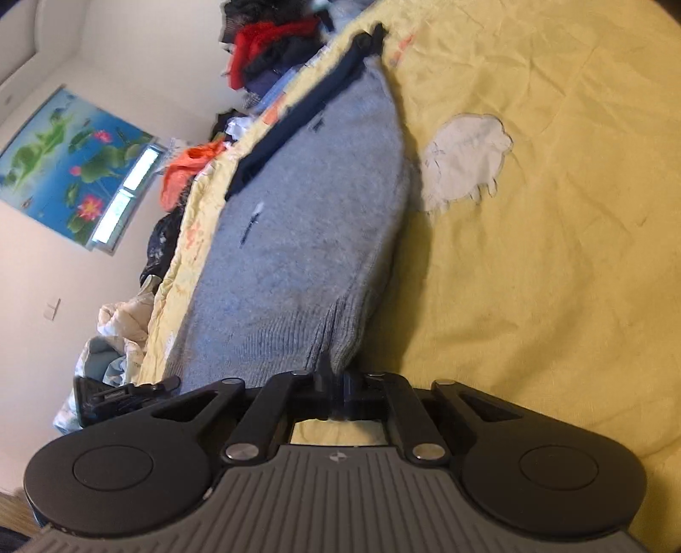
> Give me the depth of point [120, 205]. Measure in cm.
206 cm.
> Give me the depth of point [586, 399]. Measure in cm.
7 cm.
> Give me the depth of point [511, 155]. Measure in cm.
12 cm.
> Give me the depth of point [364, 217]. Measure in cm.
19 cm.
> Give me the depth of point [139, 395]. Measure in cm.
32 cm.
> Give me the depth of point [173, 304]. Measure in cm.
66 cm.
